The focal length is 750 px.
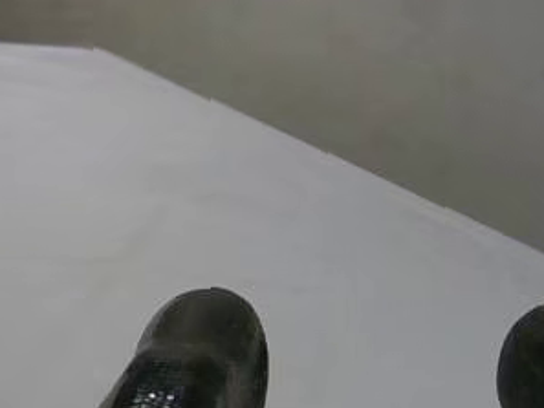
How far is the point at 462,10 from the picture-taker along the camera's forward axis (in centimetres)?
78.6

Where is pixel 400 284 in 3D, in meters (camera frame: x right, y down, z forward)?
(0.077, 0.048, 0.441)

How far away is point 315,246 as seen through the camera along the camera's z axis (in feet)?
1.558

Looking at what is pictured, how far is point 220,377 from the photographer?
2.80 inches

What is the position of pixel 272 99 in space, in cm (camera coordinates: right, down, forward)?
(0.2, -11.9, 88.0)

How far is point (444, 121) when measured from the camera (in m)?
0.799

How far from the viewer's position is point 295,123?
866mm

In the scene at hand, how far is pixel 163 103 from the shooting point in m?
0.798

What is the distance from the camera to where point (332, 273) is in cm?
44.2

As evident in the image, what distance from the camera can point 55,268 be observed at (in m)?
0.387

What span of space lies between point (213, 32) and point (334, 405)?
68.3cm

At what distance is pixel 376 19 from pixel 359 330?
0.514m

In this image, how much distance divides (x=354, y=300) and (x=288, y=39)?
20.10 inches

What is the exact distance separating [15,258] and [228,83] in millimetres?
558

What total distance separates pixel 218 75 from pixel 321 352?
61.9cm

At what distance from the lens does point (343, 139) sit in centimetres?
84.0

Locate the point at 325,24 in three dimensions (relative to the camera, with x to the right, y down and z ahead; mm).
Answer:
(60, -196, 840)
